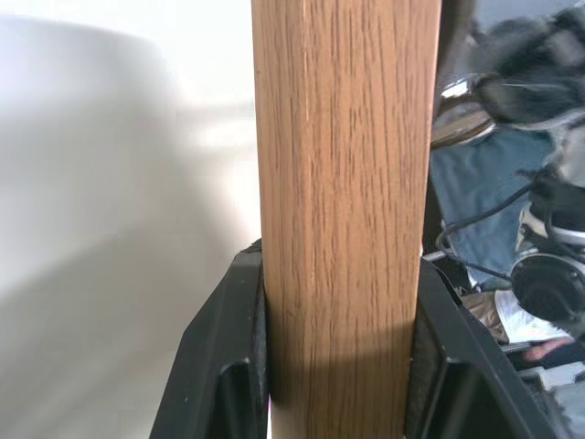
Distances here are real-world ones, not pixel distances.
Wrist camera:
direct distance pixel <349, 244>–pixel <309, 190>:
1.1 centimeters.
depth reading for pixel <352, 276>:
6.1 centimeters.
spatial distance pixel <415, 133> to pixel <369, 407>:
5.1 centimeters.
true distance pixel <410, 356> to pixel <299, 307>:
2.4 centimeters.
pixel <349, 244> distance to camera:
6.1 centimeters.
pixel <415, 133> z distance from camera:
6.0 centimeters.
